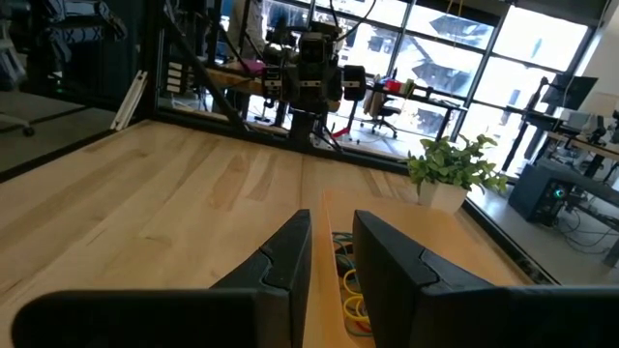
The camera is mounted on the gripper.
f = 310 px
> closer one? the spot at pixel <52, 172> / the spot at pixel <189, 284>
the spot at pixel <189, 284>
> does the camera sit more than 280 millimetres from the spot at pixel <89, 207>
yes
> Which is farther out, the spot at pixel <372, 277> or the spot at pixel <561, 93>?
the spot at pixel <561, 93>
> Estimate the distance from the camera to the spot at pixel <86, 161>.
around 477 millimetres
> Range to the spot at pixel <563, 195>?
around 3021 millimetres
